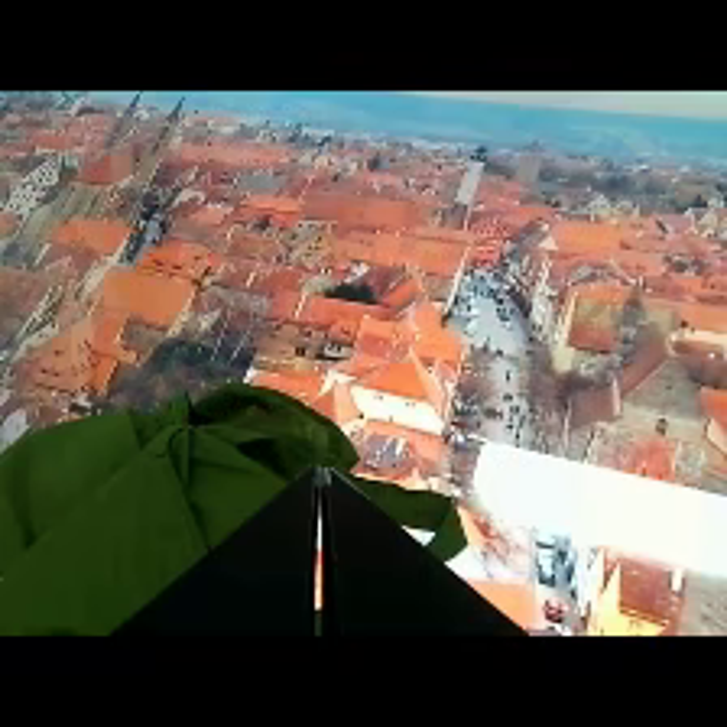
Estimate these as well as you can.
What's the z-distance of the spot at column 595, row 400 from the camera?
About 54.7 cm

Judging from the image, how far is the spot at column 572, row 248 from the spot at column 595, row 400?
About 14.7 cm

Work out how far the spot at column 407, row 274 is from the camera's viewpoint.
About 63.8 cm

Now find how far the spot at column 455, row 209 is from the spot at column 407, row 274.
About 8.4 cm

Looking at this photo, what's the depth of the spot at column 306, row 212?
About 69.9 cm

If I'm looking through this camera, how far away is the spot at column 455, row 209?
About 66.7 cm

In this picture, how far from the camera is the spot at column 439, row 180?
About 69.0 cm

